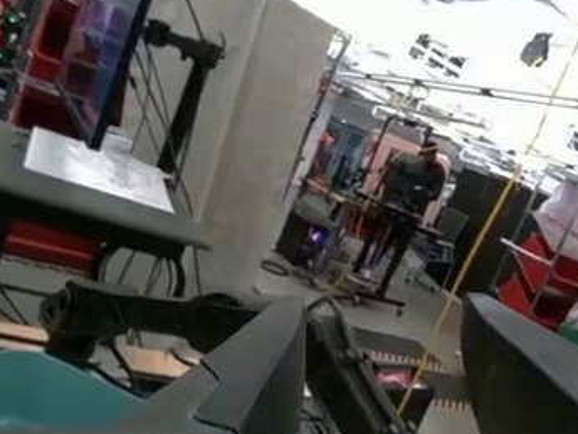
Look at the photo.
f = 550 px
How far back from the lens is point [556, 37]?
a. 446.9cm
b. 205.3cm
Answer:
a. 446.9cm
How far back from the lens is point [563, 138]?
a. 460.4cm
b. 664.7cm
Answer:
a. 460.4cm
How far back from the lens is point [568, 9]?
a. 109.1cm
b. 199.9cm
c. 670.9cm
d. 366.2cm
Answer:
d. 366.2cm
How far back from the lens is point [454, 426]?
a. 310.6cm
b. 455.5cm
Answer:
a. 310.6cm
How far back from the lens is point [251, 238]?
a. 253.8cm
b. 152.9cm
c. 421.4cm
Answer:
a. 253.8cm
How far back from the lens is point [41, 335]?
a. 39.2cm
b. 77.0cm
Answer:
b. 77.0cm
